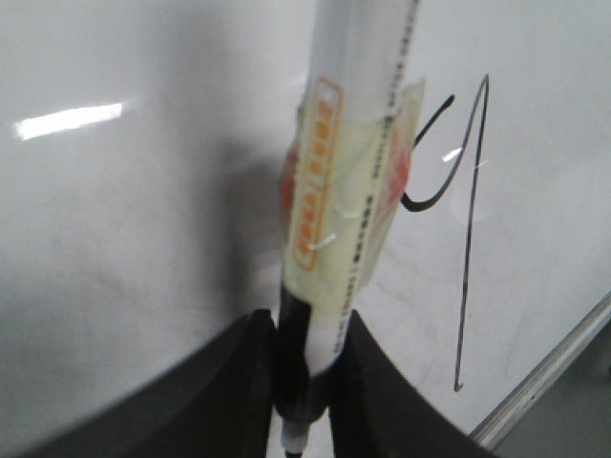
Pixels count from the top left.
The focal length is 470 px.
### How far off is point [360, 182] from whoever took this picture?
Depth: 6.9 cm.

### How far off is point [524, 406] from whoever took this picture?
Depth: 24.9 cm.

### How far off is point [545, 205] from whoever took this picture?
Depth: 21.0 cm.

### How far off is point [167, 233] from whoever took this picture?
Depth: 9.9 cm.

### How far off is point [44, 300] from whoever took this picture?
Depth: 8.7 cm.

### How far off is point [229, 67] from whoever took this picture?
Depth: 9.8 cm.

